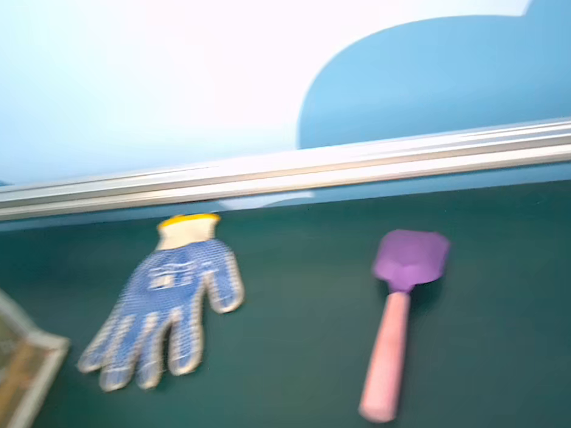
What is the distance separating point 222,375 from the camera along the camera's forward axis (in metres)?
0.398

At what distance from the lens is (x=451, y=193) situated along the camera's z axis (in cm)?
49.2

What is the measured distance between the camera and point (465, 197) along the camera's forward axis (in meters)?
0.479

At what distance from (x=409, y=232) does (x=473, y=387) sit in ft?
0.609

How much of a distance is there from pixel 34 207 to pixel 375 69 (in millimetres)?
482

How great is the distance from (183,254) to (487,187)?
0.388 meters

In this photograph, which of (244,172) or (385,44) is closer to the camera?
(385,44)

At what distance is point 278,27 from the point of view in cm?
44.3

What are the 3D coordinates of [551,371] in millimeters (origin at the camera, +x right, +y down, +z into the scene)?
(221, 121, 305)

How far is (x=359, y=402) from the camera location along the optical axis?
0.335 m

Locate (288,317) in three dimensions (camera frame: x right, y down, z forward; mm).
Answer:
(6, 101, 424)

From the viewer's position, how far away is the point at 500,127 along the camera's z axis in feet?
1.383

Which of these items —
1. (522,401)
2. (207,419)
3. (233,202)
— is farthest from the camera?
(233,202)

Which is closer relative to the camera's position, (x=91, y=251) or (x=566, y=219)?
(x=566, y=219)

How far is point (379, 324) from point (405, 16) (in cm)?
28.6

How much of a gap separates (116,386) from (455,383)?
0.324 meters

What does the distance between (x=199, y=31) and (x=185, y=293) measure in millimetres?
266

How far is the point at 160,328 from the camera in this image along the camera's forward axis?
0.452m

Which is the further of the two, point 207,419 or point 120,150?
point 120,150

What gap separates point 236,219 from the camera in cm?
57.1

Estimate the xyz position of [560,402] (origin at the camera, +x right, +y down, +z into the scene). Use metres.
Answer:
(0.215, 0.137, 0.286)

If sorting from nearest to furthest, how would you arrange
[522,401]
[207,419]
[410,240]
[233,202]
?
[522,401] < [207,419] < [410,240] < [233,202]

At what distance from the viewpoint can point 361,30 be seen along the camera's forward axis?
0.425 meters
